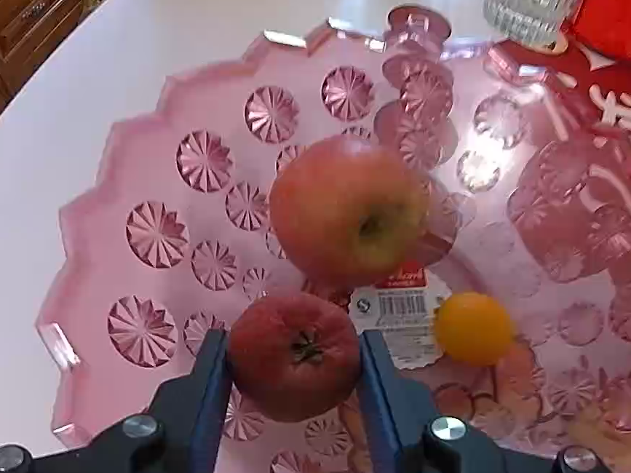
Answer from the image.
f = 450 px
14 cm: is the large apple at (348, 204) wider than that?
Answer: nope
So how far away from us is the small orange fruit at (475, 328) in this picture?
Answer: approx. 17.1 cm
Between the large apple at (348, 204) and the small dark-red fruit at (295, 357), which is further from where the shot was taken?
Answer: the large apple
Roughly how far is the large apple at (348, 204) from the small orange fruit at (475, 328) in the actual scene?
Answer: approx. 7.4 cm
